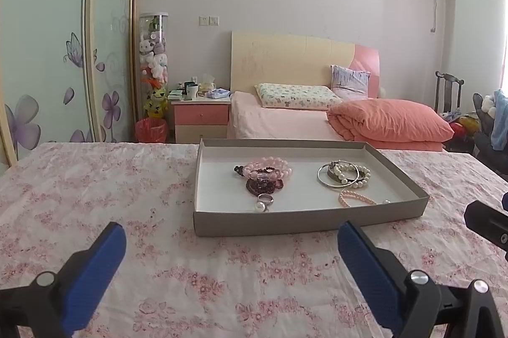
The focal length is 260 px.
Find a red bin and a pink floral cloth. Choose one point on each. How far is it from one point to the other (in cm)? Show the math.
Red bin: at (150, 130), depth: about 189.1 cm
Pink floral cloth: at (191, 299), depth: about 19.6 cm
Difference across the image: about 66.1 cm
Depth difference = 189.1 - 19.6 = 169.5 cm
Total distance = sqrt(difference across the image^2 + depth difference^2) = sqrt(66.1^2 + 169.5^2) = 181.9 cm
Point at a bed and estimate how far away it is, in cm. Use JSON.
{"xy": [317, 119], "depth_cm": 167.6}
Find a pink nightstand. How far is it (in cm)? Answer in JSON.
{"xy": [200, 119], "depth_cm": 200.7}
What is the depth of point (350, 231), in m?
0.097
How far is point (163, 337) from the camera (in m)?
0.158
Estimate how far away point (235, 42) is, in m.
2.051
